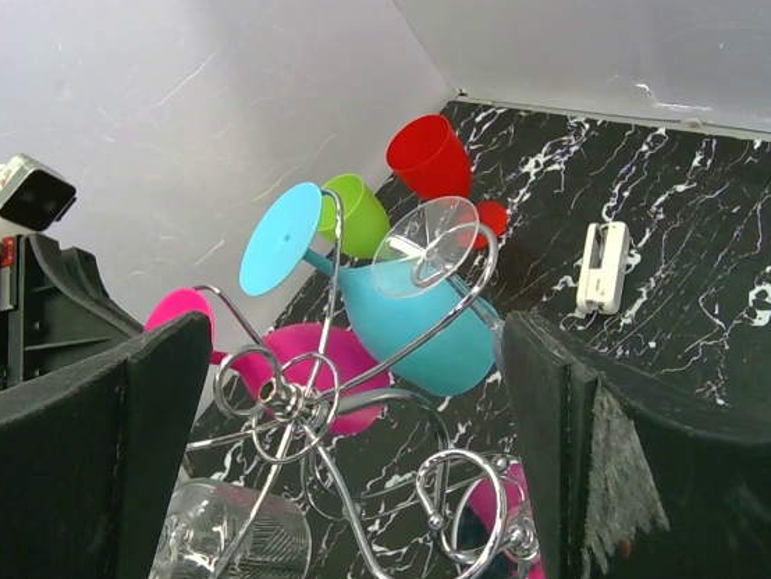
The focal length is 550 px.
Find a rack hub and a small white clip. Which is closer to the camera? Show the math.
Rack hub: pixel (280, 401), depth ≈ 25.8 cm
Small white clip: pixel (603, 266), depth ≈ 55.7 cm
Compare the depths: 25.8 < 55.7
Closer: rack hub
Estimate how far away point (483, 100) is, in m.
0.875
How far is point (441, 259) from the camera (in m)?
0.250
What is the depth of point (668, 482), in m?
0.068
